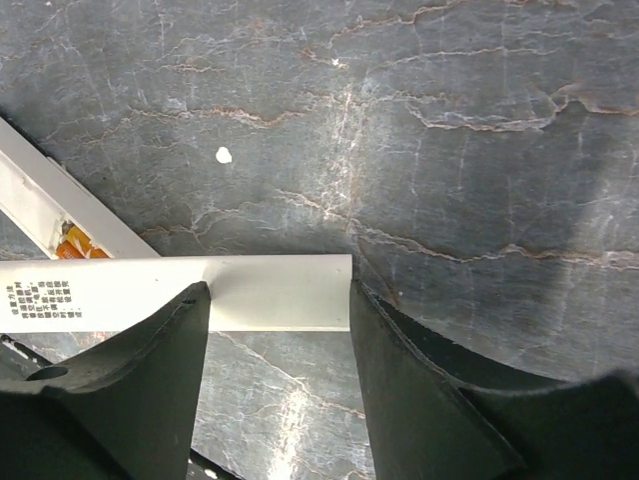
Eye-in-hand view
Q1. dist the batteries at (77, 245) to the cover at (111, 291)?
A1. Around 0.041m, point to point.

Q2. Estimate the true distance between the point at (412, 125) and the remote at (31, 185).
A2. The distance is about 0.165m.

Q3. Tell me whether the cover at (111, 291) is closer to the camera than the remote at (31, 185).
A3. yes

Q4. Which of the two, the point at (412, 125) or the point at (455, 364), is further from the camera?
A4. The point at (412, 125), by depth.

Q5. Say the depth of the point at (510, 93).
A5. It's roughly 0.122m from the lens.

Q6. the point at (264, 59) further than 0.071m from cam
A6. yes

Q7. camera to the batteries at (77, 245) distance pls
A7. It's 0.177m away.

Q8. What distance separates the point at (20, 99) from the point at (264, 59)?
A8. Around 0.143m.

